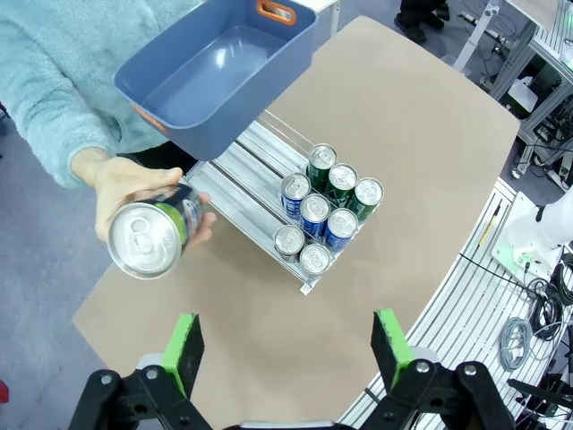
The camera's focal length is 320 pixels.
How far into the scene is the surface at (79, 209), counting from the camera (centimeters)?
~163.9 centimeters
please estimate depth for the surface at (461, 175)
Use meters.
~0.709 meters
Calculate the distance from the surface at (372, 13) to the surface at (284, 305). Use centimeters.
~232.8 centimeters
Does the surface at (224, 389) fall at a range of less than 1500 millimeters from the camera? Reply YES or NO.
YES
